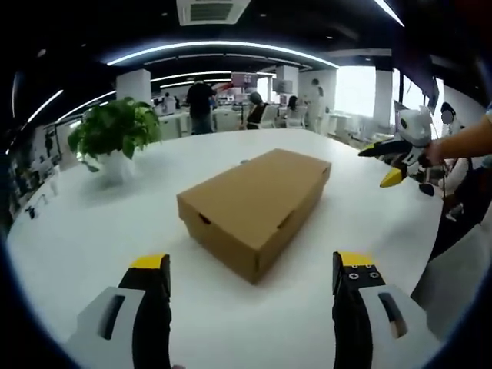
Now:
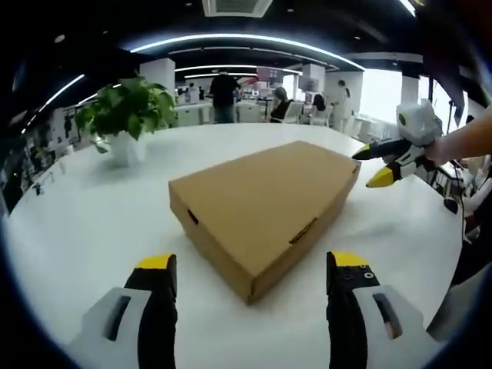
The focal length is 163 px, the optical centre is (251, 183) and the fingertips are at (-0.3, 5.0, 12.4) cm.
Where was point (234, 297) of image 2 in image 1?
[240, 281]
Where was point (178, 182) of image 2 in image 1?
[187, 194]
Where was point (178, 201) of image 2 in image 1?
[190, 209]
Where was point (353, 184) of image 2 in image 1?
[326, 182]
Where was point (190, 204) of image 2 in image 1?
[200, 209]
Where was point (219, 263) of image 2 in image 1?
[226, 253]
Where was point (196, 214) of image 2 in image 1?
[207, 216]
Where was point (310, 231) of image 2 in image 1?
[291, 219]
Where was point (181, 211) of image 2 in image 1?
[189, 218]
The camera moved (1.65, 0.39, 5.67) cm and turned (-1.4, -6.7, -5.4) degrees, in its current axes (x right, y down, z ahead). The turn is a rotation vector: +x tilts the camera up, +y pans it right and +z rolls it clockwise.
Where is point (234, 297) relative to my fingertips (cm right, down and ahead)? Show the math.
Match in image 1: (240, 281)
Lens distortion: too large to triangulate
Estimated depth ≈ 14.7 cm
Right of the camera ≈ -1.9 cm
Down from the camera ≈ 12.7 cm
From the fingertips = (right, down, depth) - fingertips = (-1.9, 12.7, 14.7) - (-0.3, 5.0, 12.4) = (-1.6, 7.7, 2.3) cm
If I closed now, would that point be between the fingertips? no
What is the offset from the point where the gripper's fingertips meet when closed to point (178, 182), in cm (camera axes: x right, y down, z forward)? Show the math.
Match in image 1: (187, 194)
Lens distortion: small
With the camera's turn undone = (187, 194) rotated by (1.4, 6.7, 5.4) degrees = (208, 185)
Parallax in x = 208 - 178 = 30 px
Pixels from centre = 208 - 251 = -43 px
Depth = (focal length * move right - pixels from centre * move ahead) / parallax = (163 * 1.65 - (-43) * 5.67) / 30 = (268.95 - (-243.81)) / 30 = 512.76 / 30 = 17.1 cm
Right of the camera ≈ -8.3 cm
Down from the camera ≈ -0.1 cm
From the fingertips = (right, down, depth) - fingertips = (-8.3, -0.1, 17.1) - (-0.3, 5.0, 12.4) = (-8.0, -5.1, 4.7) cm
If I closed now, would that point be between the fingertips? no
